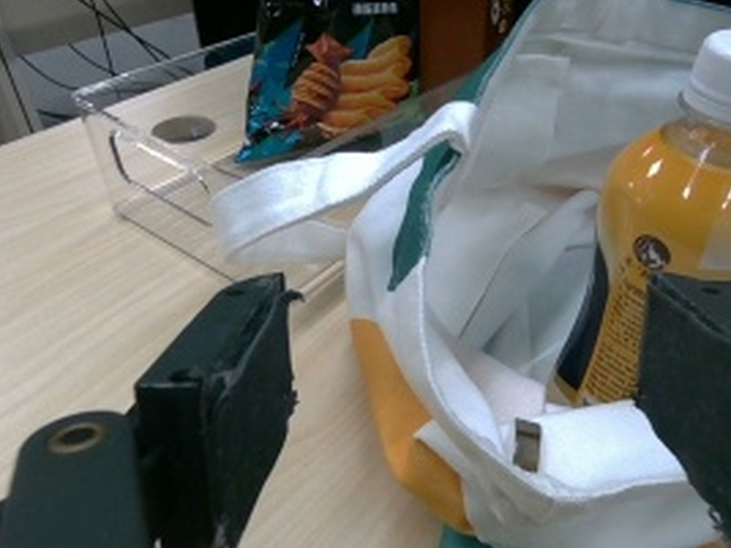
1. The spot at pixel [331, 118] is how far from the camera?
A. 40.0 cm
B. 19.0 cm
A
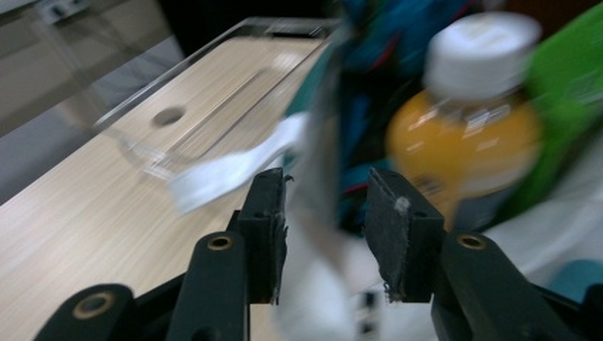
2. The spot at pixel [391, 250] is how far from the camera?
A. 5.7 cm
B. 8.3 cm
B
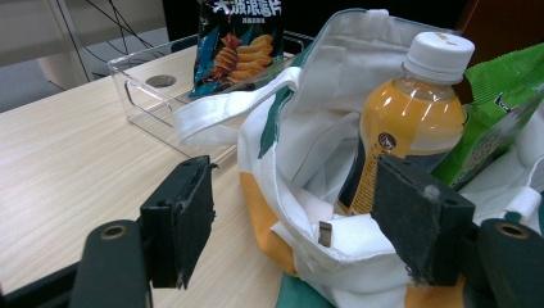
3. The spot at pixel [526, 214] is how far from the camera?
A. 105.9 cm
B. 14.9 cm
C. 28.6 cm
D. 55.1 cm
B
